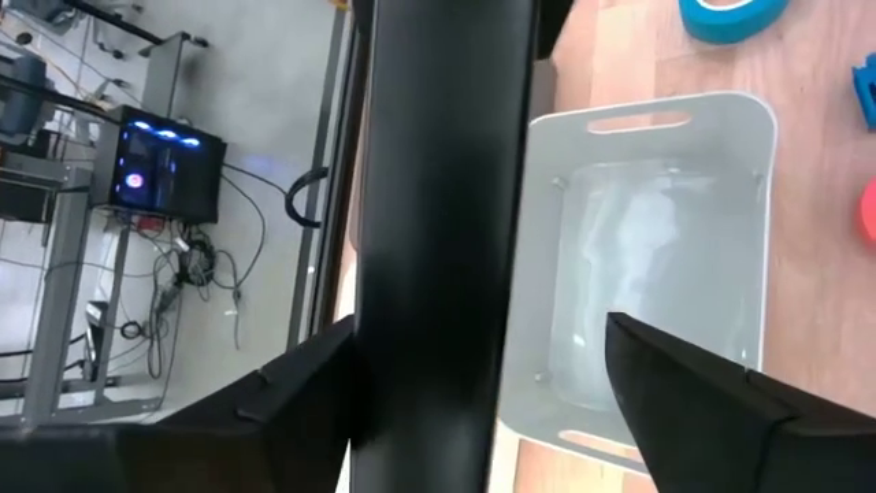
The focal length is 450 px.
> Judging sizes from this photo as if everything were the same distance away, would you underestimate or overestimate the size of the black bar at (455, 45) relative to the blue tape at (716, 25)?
Overestimate
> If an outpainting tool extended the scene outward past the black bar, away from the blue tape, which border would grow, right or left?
Left
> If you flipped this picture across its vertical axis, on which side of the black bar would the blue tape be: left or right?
Left
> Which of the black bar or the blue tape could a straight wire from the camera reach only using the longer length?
The blue tape
